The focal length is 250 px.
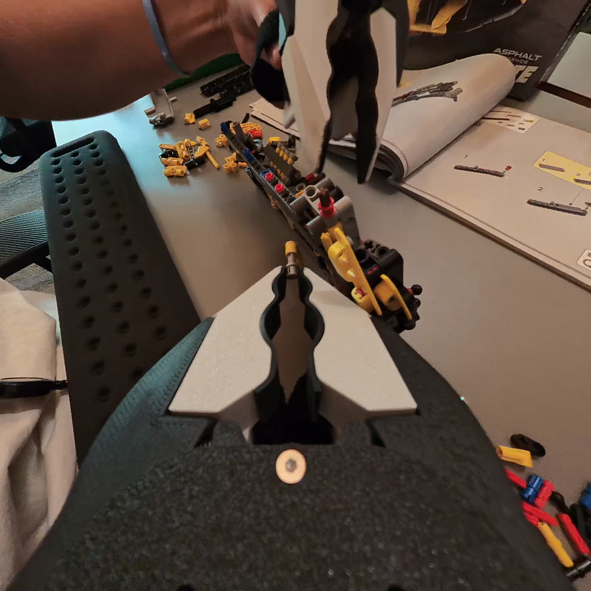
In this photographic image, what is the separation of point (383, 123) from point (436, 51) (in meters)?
0.32

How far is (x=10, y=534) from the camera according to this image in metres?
0.13

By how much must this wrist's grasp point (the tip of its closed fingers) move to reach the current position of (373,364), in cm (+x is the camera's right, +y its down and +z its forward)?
(2.5, 3.6, -7.6)

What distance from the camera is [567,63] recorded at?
1.111 ft

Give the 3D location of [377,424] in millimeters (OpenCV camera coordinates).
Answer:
(20, 32, 61)

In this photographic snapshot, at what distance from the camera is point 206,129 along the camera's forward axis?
354mm

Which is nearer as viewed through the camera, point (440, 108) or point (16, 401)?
point (16, 401)

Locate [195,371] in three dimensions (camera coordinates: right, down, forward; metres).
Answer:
(-0.030, 0.023, 0.074)

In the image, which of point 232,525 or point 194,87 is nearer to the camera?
point 232,525

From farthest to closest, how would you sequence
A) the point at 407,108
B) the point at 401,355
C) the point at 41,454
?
the point at 407,108
the point at 41,454
the point at 401,355

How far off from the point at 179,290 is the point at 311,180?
0.478ft

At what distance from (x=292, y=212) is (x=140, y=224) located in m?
0.19

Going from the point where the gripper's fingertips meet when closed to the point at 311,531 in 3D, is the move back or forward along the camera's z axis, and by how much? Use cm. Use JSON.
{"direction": "back", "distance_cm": 11.1}

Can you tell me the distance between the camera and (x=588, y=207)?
0.734 ft

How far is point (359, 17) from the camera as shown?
15.7 cm

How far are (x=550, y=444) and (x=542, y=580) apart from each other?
165 millimetres

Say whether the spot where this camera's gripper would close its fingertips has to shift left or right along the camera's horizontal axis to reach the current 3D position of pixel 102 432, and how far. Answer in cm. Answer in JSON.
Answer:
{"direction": "left", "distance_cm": 4.5}

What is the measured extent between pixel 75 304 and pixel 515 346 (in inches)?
13.50

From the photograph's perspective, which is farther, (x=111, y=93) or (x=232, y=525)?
(x=111, y=93)

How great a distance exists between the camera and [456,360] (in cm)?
17.7

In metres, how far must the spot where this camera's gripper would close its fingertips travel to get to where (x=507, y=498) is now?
0.12

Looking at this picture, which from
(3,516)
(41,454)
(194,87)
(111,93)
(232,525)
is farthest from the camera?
(194,87)

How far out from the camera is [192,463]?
0.05 meters

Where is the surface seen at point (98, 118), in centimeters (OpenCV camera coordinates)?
(-31.7, -28.4, 39.8)

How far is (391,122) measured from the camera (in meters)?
0.27

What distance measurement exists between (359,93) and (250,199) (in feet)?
0.49

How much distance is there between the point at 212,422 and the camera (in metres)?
0.06
